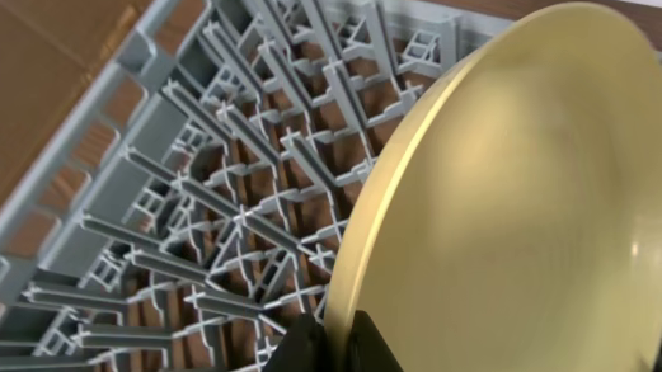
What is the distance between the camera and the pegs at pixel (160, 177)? approximately 33.8 centimetres
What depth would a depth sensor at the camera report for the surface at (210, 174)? approximately 35.0 centimetres
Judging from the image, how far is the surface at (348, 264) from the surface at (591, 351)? approximately 16.1 centimetres
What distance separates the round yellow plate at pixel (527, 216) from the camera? approximately 15.0 centimetres
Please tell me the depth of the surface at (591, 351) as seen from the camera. approximately 18.3 centimetres
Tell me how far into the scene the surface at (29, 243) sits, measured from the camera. approximately 29.6 centimetres
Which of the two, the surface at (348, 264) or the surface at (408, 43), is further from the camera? the surface at (408, 43)
